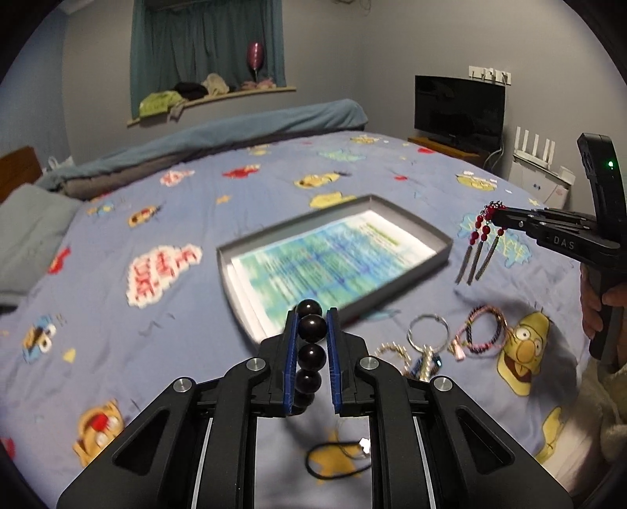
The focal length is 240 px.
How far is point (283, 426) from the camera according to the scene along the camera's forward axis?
0.171 meters

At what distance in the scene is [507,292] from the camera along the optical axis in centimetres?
25.4

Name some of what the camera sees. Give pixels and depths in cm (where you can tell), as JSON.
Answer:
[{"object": "metal ring", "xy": [428, 331]}, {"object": "bedspread", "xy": [196, 196], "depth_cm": 59.8}, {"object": "dark beaded bracelet", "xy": [312, 345]}]

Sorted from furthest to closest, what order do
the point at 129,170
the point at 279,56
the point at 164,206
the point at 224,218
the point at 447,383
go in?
the point at 279,56 > the point at 129,170 > the point at 164,206 > the point at 224,218 > the point at 447,383

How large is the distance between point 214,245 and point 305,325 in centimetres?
33.9

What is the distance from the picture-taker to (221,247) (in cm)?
34.1

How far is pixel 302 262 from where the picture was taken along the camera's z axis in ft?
1.143

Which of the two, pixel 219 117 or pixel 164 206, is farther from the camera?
pixel 219 117

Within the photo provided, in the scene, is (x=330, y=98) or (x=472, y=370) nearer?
(x=472, y=370)

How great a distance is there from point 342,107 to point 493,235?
1.115 meters

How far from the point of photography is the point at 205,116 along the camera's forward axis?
174.9 centimetres

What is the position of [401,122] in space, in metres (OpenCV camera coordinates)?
(0.758, -1.171, 1.738)

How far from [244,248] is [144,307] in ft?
0.594

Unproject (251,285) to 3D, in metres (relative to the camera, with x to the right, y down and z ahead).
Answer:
(-0.083, 0.036, 0.315)

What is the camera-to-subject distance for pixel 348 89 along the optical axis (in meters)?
2.115

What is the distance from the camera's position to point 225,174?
0.731 meters

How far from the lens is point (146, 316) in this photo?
271 millimetres

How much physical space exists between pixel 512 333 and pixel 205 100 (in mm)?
2415
